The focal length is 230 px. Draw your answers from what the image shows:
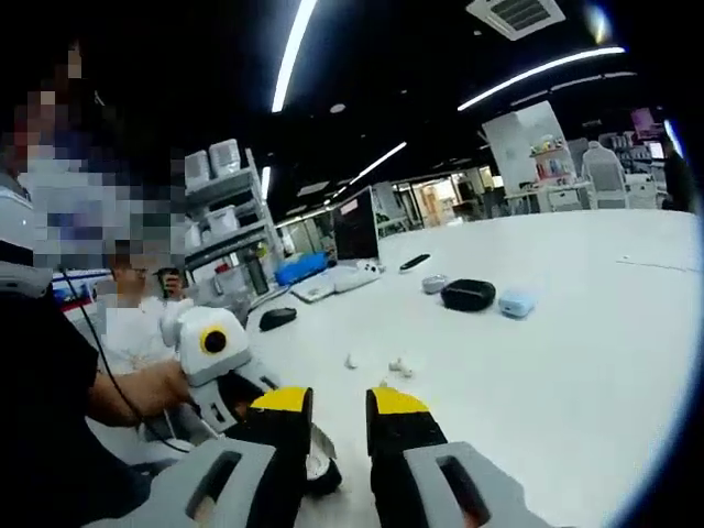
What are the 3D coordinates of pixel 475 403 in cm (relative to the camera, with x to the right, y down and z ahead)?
(10.8, 10.2, 14.7)

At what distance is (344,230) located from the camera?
88.0 cm

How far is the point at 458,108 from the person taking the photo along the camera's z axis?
3.02m

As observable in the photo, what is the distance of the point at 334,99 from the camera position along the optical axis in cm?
239.5

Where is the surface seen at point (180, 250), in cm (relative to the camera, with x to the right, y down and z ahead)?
(-161.4, -27.8, 189.2)

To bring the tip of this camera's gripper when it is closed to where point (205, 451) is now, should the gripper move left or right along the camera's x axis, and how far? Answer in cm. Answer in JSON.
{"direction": "left", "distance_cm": 5.3}

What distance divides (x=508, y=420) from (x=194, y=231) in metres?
2.44

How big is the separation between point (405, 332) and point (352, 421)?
0.516 feet

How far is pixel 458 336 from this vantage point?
0.25 metres

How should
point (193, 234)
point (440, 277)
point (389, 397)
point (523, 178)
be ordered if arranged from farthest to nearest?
point (523, 178), point (193, 234), point (440, 277), point (389, 397)

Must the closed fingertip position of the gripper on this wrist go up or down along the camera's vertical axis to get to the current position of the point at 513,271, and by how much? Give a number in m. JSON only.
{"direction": "up", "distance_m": 0.068}

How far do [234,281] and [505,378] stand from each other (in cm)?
228.1

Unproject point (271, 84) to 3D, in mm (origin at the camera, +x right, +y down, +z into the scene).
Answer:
(-761, -2045, 1720)

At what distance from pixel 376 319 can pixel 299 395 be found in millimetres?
301

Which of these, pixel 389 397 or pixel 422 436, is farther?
pixel 389 397

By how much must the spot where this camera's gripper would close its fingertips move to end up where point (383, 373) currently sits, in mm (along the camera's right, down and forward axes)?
(32, 49, 110)

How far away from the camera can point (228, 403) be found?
17.9 cm

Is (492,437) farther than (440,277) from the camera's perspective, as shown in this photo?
No

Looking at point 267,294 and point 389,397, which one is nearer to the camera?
point 389,397

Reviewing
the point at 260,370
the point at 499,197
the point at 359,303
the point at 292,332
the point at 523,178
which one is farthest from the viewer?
the point at 499,197

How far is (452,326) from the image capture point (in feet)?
0.90

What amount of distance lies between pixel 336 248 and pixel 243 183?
1.74 metres

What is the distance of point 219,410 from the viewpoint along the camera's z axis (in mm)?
161

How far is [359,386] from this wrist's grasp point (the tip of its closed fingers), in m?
0.12

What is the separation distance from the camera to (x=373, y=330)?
1.140ft

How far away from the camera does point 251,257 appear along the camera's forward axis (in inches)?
44.35

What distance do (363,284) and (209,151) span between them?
7.634 ft
